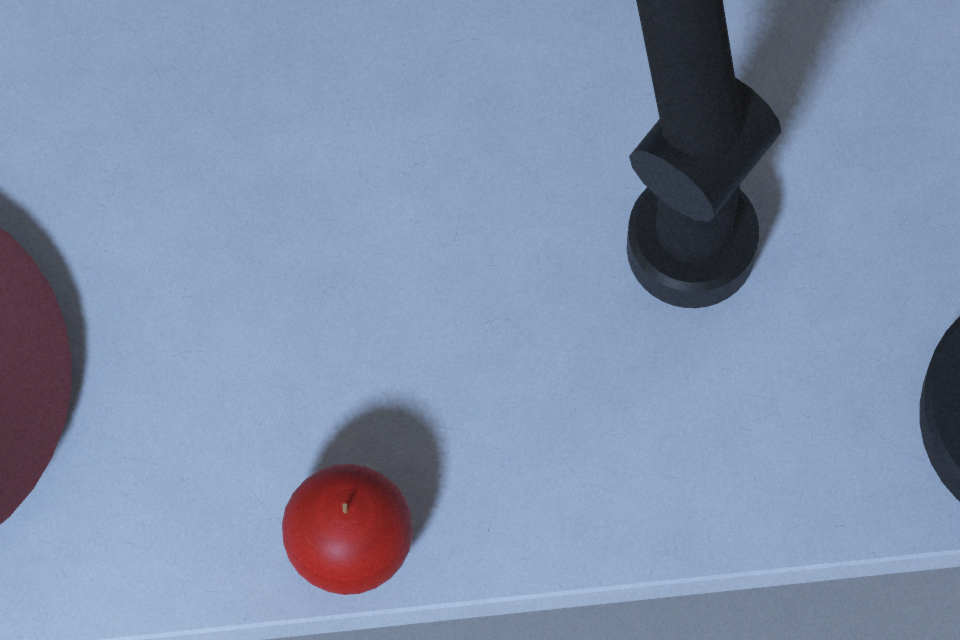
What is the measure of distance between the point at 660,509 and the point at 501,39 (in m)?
0.306

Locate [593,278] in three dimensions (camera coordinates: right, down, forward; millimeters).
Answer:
(66, -24, 2289)

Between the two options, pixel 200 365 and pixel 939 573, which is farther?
pixel 939 573

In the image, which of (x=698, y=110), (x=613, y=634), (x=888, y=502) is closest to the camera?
(x=698, y=110)

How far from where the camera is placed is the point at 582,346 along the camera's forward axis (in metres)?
2.274

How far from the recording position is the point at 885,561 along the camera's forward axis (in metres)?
2.231

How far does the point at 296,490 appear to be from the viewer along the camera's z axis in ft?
7.195

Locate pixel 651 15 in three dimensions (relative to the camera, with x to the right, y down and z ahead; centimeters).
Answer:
(8.7, -15.4, 199.0)

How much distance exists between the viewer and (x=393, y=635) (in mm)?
3073

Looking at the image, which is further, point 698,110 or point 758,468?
point 758,468

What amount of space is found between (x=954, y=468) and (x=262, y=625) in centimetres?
39.9

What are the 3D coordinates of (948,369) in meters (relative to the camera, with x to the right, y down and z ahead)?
(0.266, 0.028, 2.232)

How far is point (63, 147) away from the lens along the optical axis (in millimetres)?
2318

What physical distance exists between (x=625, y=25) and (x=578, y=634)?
2.759ft

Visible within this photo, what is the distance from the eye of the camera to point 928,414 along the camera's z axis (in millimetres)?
2226

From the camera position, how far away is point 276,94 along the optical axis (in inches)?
91.71

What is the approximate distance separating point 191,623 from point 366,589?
10.5 centimetres

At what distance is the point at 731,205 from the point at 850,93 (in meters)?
0.173

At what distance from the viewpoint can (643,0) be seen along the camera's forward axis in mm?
1981

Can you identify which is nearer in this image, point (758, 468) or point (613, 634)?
point (758, 468)

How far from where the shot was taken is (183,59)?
233.7cm

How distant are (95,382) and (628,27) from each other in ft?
1.254

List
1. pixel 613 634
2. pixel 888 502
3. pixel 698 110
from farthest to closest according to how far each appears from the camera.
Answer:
pixel 613 634
pixel 888 502
pixel 698 110
